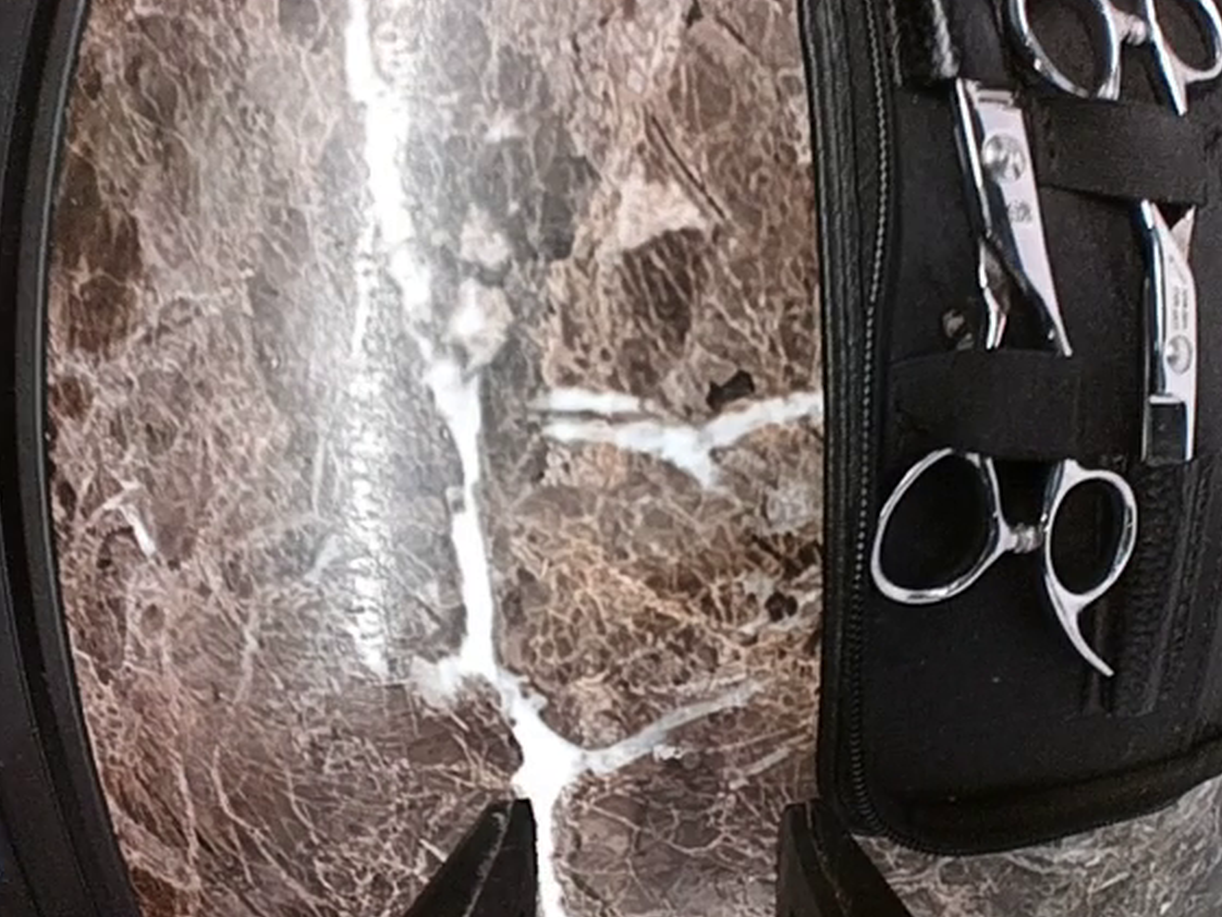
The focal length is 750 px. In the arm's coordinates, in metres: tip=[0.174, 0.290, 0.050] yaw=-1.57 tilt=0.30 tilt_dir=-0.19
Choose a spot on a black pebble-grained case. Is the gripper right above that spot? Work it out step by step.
Black pebble-grained case: at (972, 737)
Going straight down, the gripper lands at: (645, 703)
Gap right in the image ≈ 0.064 m
Gap up in the image ≈ -0.009 m
Image right, in the arm's axes = (cos(yaw), sin(yaw)) = (cos(-1.57), sin(-1.57)) = (0.001, -1.000)
Image up, in the arm's axes = (-sin(yaw), cos(yaw)) = (1.000, 0.001)
Move = gap right × image right + gap up × image up = 0.064 × (0.001, -1.000) + (-0.009) × (1.000, 0.001) = (-0.009, -0.064) m
Goal = tip + move = (0.174, 0.290) + (-0.009, -0.064) = (0.165, 0.226) m
Distance to move = √((-0.009)² + (-0.064)²) = 0.065 m
Lined up (within 0.02 m)? 0.065 ≥ 0.02, so no
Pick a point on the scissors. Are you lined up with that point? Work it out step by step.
Scissors: at (1170, 301)
Going straight down, the gripper lands at: (645, 703)
Gap right in the image ≈ 0.096 m
Gap up in the image ≈ 0.076 m
Image right, in the arm's axes = (cos(yaw), sin(yaw)) = (cos(-1.57), sin(-1.57)) = (0.001, -1.000)
Image up, in the arm's axes = (-sin(yaw), cos(yaw)) = (1.000, 0.001)
Move = gap right × image right + gap up × image up = 0.096 × (0.001, -1.000) + 0.076 × (1.000, 0.001) = (0.076, -0.096) m
Goal = tip + move = (0.174, 0.290) + (0.076, -0.096) = (0.250, 0.194) m
Distance to move = √(0.076² + (-0.096)²) = 0.122 m
Lined up (within 0.02 m)? 0.122 ≥ 0.02, so no
